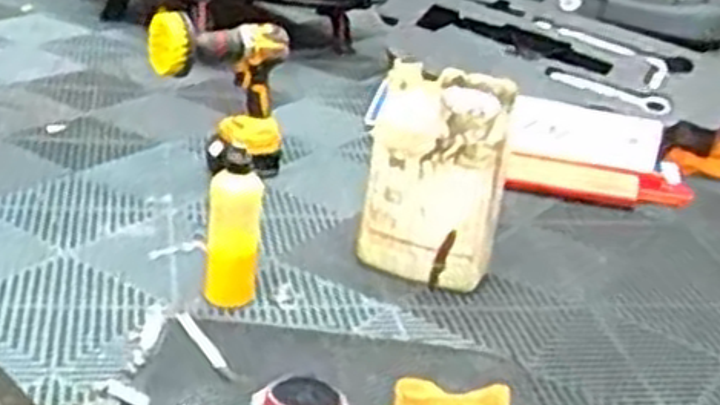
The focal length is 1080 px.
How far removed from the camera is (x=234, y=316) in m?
1.316

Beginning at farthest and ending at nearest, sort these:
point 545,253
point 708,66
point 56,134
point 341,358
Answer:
point 708,66
point 56,134
point 545,253
point 341,358

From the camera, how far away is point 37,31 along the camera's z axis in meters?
2.261

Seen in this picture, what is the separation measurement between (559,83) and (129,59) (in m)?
0.838

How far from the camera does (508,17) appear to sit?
222.1 cm

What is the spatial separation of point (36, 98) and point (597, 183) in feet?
3.208

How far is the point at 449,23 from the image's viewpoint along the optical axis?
2.213m

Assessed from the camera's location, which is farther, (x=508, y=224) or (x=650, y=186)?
(x=650, y=186)

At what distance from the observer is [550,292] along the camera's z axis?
145.8cm

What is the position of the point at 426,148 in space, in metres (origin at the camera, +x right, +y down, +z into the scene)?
(0.086, -0.071, 1.399)

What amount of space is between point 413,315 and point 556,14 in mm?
984

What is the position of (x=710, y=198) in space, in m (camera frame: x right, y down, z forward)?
(0.635, -0.007, 1.945)

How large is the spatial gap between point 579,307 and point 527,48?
863 mm

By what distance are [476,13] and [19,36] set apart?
3.116ft

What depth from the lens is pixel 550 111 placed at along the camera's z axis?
206.7cm

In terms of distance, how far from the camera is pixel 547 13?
2213mm

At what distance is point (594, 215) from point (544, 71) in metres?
0.499

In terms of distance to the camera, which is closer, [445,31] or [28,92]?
[28,92]

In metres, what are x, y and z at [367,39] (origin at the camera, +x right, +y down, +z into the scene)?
(0.016, -0.347, 2.284)

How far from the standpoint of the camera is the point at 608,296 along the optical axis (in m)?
1.440

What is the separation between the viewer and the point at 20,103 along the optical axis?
182.7 cm

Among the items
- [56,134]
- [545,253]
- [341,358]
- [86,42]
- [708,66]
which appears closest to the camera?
[341,358]

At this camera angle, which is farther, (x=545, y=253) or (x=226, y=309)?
(x=545, y=253)
